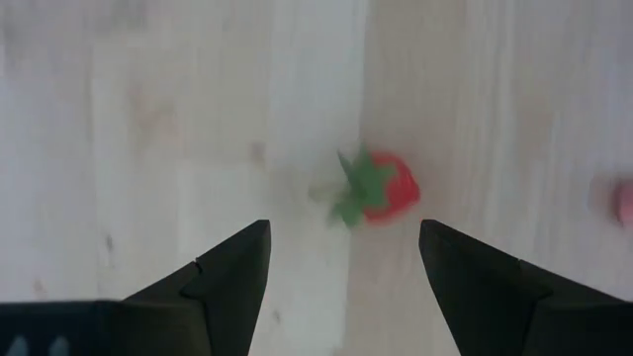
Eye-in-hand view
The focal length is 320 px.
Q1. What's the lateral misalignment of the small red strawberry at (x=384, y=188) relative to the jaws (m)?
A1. Probably 0.018 m to the right.

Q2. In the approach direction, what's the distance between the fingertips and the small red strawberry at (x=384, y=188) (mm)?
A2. Looks like 34 mm.

